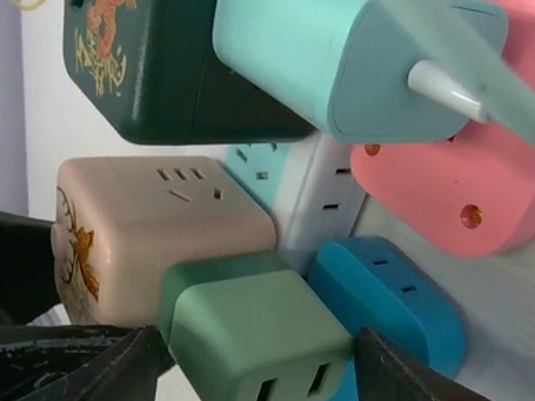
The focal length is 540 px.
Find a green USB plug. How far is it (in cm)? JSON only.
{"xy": [257, 336], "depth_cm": 14.1}
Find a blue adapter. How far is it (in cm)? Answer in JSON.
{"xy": [388, 307], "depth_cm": 15.6}
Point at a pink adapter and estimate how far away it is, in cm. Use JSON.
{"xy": [528, 50], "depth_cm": 11.4}
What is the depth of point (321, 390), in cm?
15.6
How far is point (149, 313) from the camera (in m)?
0.16
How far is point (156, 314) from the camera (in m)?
0.16
